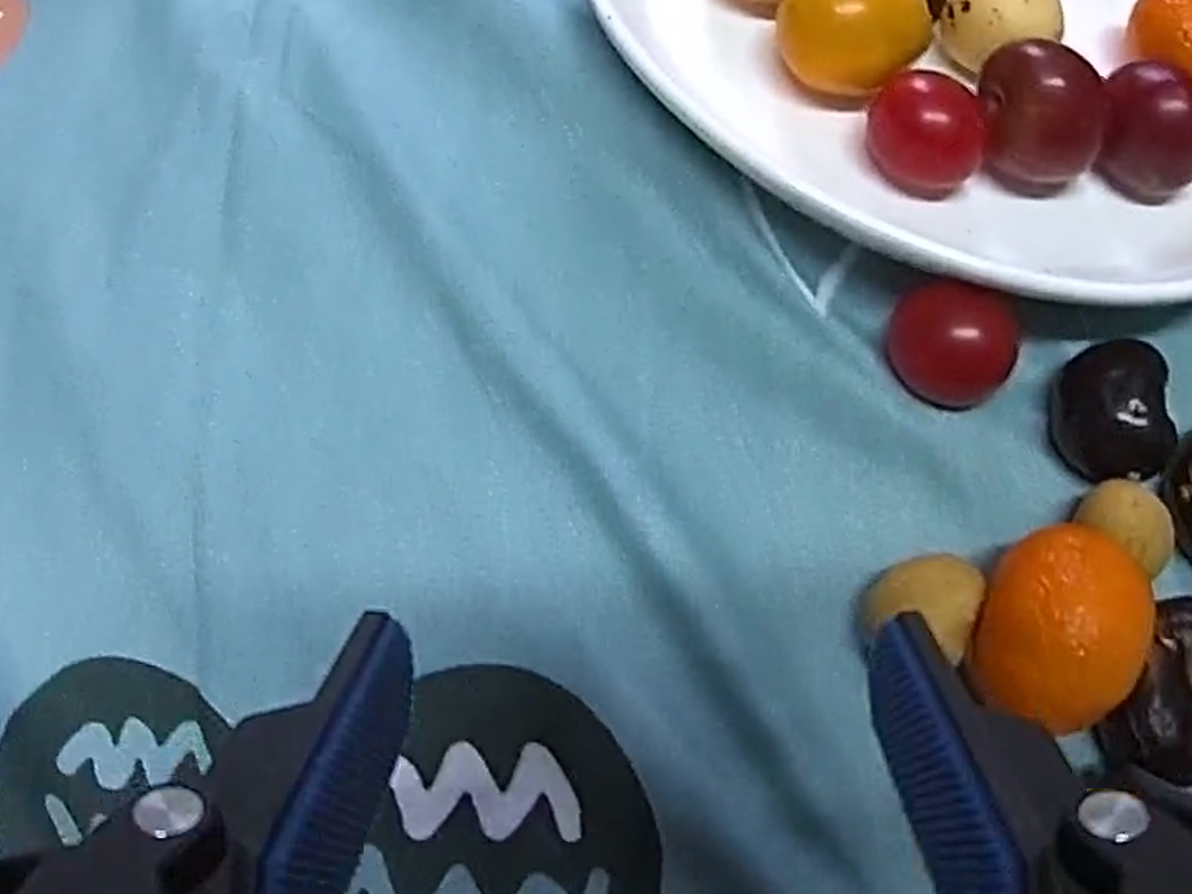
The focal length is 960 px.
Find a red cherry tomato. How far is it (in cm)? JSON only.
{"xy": [951, 339], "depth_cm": 21.3}
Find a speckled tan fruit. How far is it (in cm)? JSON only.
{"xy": [934, 585], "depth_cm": 18.8}
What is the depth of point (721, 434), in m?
0.22
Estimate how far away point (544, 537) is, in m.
0.20
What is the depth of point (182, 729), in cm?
17.9
